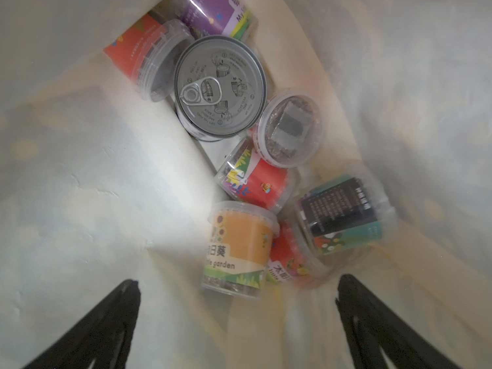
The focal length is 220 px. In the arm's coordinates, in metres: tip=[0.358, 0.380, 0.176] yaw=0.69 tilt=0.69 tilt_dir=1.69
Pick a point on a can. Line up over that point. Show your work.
Can: at (221, 87)
Going straight down, the gripper lands at: (185, 235)
Gap right in the picture: about 0.014 m
Gap up in the picture: about 0.119 m
Picture right, in the arm's axes = (cos(yaw), sin(yaw)) = (cos(0.69), sin(0.69)) = (0.771, 0.637)
Picture up, in the arm's axes = (-sin(yaw), cos(yaw)) = (-0.637, 0.771)
Move = gap right * picture right + gap up * picture up = 0.014 * (0.771, 0.637) + 0.119 * (-0.637, 0.771) = (-0.065, 0.101) m
New position = tip + move = (0.358, 0.380) + (-0.065, 0.101) = (0.293, 0.481) m
Distance to move = sqrt((-0.065)^2 + 0.101^2) = 0.120 m
Lined up to begin with (within 0.02 m)? 0.120 >= 0.02, so no
